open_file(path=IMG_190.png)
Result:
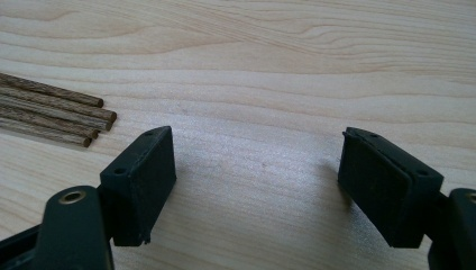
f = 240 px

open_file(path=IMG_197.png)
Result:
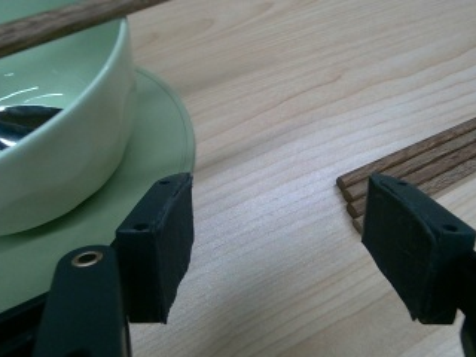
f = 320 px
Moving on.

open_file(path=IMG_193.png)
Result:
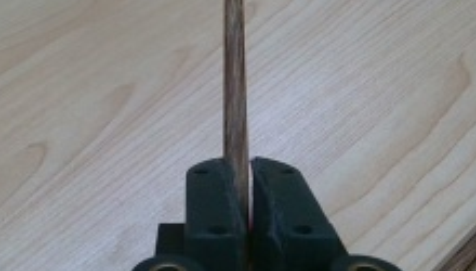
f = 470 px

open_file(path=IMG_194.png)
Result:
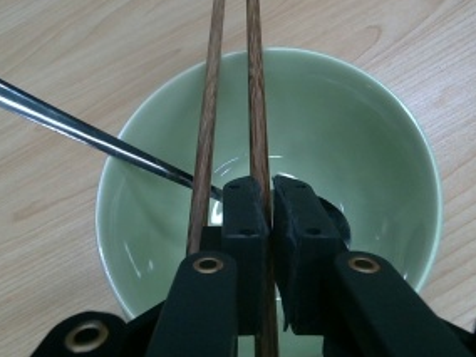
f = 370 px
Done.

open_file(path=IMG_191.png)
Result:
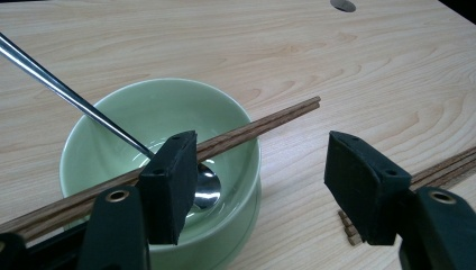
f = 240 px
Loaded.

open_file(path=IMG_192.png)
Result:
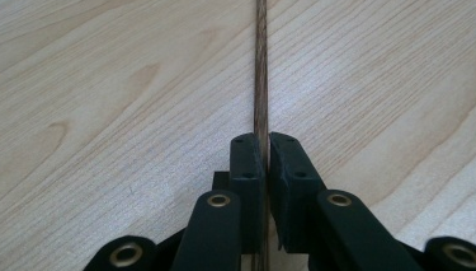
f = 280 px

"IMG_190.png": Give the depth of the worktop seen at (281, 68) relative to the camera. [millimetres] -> 131 millimeters
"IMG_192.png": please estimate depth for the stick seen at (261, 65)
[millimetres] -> 134 millimeters
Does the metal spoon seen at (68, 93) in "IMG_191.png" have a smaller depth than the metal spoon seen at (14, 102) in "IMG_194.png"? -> no
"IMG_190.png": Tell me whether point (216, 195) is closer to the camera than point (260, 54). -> yes
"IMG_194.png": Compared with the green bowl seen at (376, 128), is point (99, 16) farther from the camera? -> yes
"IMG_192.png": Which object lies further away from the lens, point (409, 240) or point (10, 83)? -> point (10, 83)
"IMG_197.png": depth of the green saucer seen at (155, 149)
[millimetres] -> 170 millimeters
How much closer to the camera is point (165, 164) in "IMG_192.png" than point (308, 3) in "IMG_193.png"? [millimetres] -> 148 millimeters
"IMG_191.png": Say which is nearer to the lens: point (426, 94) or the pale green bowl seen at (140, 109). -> the pale green bowl seen at (140, 109)
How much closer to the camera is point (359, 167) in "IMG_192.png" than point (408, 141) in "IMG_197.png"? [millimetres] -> 61 millimeters
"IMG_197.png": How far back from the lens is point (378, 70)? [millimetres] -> 205 millimeters
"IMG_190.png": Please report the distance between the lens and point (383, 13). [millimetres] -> 154 millimeters
